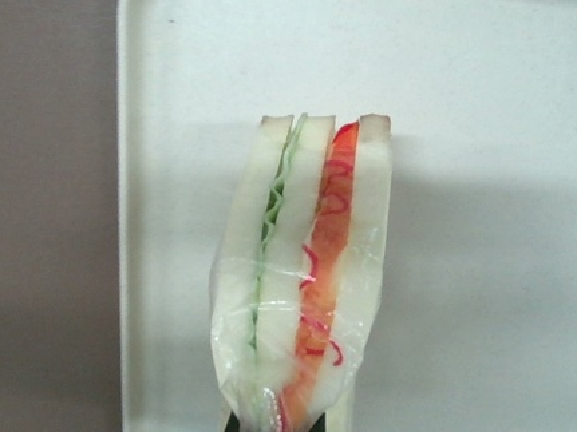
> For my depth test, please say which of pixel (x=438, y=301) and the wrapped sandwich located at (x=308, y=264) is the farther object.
pixel (x=438, y=301)
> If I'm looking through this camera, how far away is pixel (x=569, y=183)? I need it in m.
0.226 m
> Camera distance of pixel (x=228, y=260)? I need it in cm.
15.5 cm
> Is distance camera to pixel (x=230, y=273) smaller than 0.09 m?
nope
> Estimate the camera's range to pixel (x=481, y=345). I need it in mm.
246 mm
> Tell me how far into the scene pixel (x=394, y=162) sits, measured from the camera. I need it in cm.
22.8 cm
